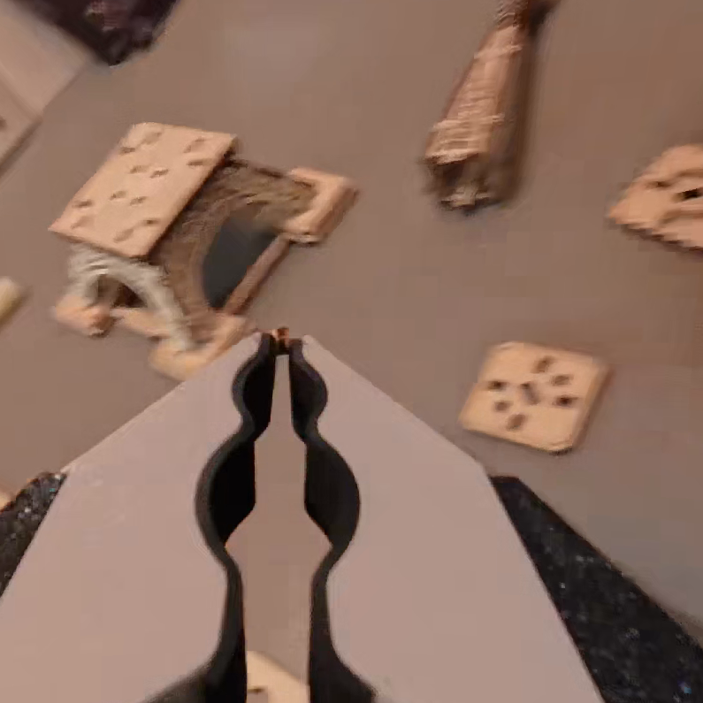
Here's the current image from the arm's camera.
**What margin of depth does the point at <39, 53> have over the point at <495, 546>? (Unit: inches)**
10.5 in

**What margin of depth does the point at <566, 204> have over the point at <220, 628>? (Unit: inches)**
5.4 in

**What margin of depth does the point at <647, 521> have over the point at <645, 668>? (Unit: inches)**
3.3 in

**what is distance between the point at <220, 628> and the point at <566, 204>
(Unit: inches)**
6.7 in

**What's the distance between the point at <645, 668> and the point at <647, 521>? (Unit: inches)**
3.5 in

**From where this photo was taken, how far away is the point at <520, 605>? (Unit: inches)**
3.1 in

**Between the point at <39, 53> and the point at <495, 546>, what's the distance? (Unit: inches)**
14.2 in

